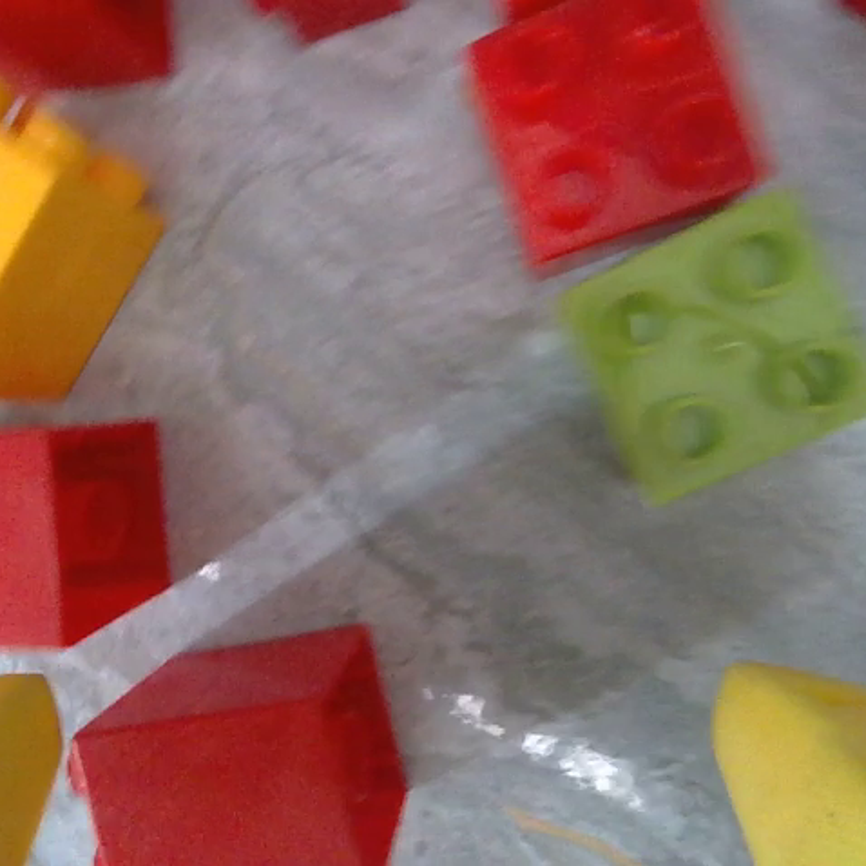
[request] How much should the claw move across and up or down to aim at the green brick at column 721, row 345? (Unit: inches) Number only. Positive means right and up.
[reply] (1.7, 1.7)
[request] Robot, how far are your fingertips from the red brick at column 232, row 752? (Unit: inches) Number only.
[reply] 0.9
[request] How far is the green brick at column 721, row 345 in front of your fingers, counting only the gripper's forward direction? (Unit: inches) Number only.
[reply] 0.7
